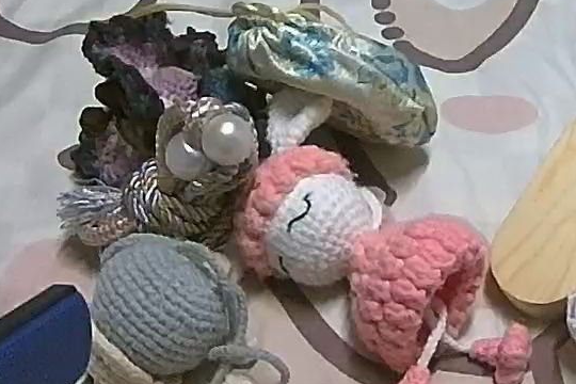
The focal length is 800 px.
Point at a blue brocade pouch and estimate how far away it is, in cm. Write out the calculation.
Pixel: (346, 77)
Edges: (232, 15), (438, 123)
Size in the image = √((438 - 232)² + (123 - 15)²) = 233 px
Physical size ≈ 10.0 cm
Depth = focal length · physical size / size in the image = 800 · 10.0 / 233 = 34.3 cm
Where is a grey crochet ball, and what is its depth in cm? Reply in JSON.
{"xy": [165, 305], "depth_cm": 26.4}
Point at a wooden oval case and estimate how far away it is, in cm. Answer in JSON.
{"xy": [574, 218], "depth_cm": 31.1}
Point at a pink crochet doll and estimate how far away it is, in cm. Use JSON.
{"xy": [356, 248], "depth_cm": 29.6}
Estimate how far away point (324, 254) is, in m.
0.30
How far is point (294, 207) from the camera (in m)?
0.30
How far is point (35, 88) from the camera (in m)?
0.41
